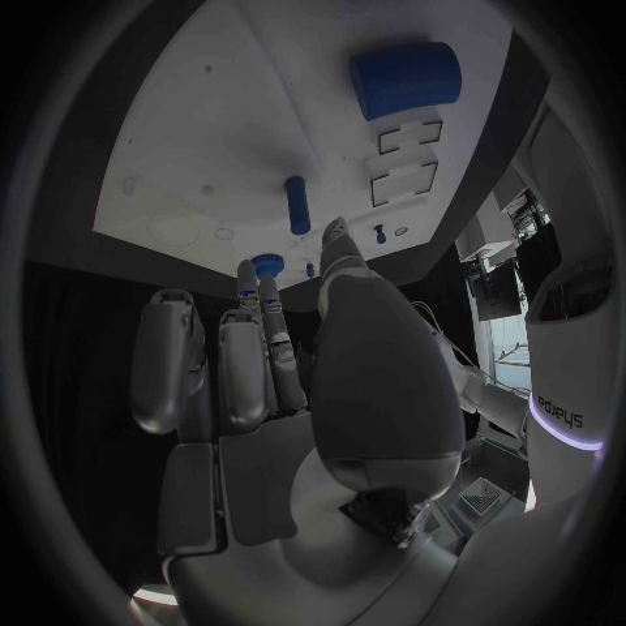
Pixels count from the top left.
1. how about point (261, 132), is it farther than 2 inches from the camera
yes
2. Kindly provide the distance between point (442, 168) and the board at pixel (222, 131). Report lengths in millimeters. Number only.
215
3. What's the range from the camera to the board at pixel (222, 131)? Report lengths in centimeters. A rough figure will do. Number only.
8
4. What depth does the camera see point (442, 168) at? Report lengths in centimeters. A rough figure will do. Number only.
14
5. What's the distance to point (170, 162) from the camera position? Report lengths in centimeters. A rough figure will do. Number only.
8
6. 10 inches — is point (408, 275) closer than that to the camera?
no
